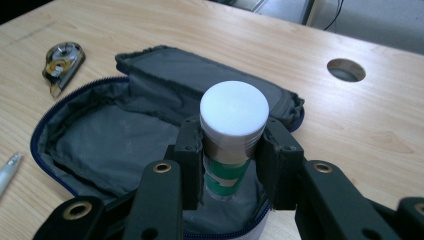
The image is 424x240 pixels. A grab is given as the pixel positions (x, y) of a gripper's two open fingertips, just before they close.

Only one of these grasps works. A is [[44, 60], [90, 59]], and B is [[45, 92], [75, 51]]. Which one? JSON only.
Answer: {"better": "A", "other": "finger_hits_object"}

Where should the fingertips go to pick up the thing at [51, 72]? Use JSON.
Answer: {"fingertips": [[41, 86], [87, 48]]}

